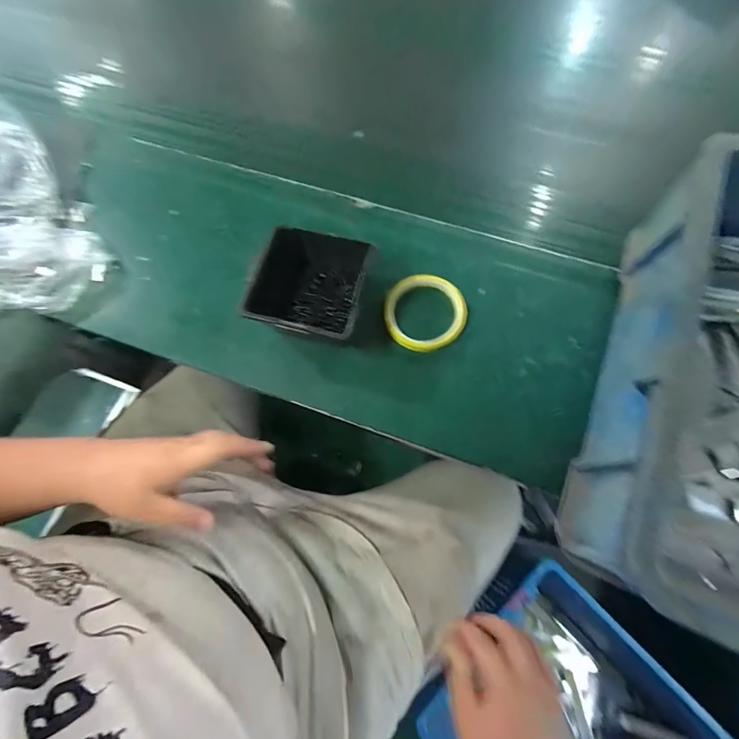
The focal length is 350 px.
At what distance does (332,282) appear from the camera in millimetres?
417

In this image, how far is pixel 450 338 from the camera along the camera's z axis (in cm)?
39.5

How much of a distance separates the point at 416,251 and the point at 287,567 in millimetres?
398

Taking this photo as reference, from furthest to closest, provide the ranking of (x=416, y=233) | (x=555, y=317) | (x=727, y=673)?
(x=727, y=673), (x=416, y=233), (x=555, y=317)

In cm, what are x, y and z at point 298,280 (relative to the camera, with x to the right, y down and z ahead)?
(-8.4, -10.6, 41.7)

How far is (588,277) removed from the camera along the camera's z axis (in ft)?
1.382

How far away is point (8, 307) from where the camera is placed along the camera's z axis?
417mm

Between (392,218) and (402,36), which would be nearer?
(392,218)

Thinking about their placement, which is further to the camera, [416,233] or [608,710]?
[608,710]

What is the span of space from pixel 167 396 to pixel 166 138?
0.400m

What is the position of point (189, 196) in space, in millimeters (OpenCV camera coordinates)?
(-254, -244, 496)

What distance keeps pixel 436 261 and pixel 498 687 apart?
0.428m

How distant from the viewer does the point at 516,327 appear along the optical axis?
16.49 inches

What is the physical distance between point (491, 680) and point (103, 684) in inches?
11.03

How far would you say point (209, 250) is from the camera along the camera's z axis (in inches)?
18.22

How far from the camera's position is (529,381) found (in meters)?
0.396

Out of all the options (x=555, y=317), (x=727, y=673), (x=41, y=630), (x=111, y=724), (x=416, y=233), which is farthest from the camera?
(x=727, y=673)

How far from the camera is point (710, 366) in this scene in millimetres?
369

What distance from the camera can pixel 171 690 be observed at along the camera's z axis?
204 millimetres

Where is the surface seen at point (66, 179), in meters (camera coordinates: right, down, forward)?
(-0.431, -0.270, 0.501)

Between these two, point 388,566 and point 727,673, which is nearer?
point 388,566

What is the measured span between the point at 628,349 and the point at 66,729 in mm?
514

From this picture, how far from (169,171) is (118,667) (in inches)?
23.23
